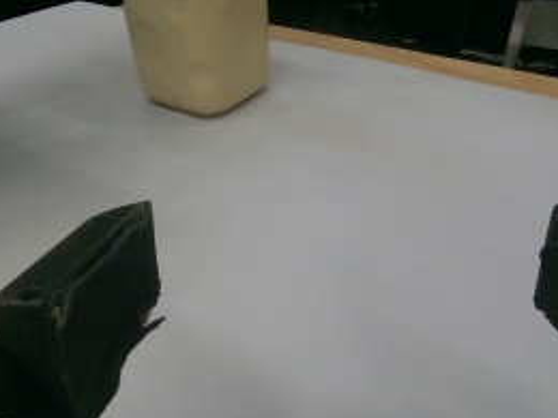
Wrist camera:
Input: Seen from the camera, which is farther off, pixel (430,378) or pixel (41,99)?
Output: Pixel (41,99).
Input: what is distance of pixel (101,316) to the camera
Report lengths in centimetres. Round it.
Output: 7 cm.
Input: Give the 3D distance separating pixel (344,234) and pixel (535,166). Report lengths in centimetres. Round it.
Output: 14 cm.
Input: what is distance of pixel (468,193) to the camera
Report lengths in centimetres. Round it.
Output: 26 cm.
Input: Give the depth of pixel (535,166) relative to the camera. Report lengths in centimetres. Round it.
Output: 28 cm.
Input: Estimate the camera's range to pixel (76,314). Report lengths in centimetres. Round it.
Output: 7 cm.
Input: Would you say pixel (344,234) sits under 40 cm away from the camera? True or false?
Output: True.
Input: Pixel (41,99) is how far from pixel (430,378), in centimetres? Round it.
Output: 36 cm.
